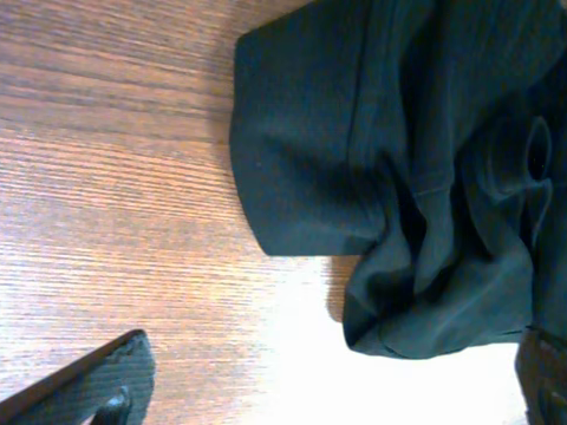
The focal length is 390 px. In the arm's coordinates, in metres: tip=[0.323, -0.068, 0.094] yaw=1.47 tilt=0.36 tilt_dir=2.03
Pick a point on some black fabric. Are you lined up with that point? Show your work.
Black fabric: pixel (469, 143)
Spot straight below the gripper: (275, 232)
Error right in the image ≈ 0.107 m
Error up in the image ≈ 0.040 m
Image right, in the arm's axes = (cos(yaw), sin(yaw)) = (cos(1.47), sin(1.47)) = (0.101, 0.995)
Image up, in the arm's axes = (-sin(yaw), cos(yaw)) = (-0.995, 0.101)
Move = error right × image right + error up × image up = 0.107 × (0.101, 0.995) + 0.040 × (-0.995, 0.101) = (-0.029, 0.111) m
New position = tip + move = (0.323, -0.068) + (-0.029, 0.111) = (0.294, 0.043) m
Distance to move = √((-0.029)² + 0.111²) = 0.115 m
Lined up (within 0.02 m)? 0.115 ≥ 0.02, so no
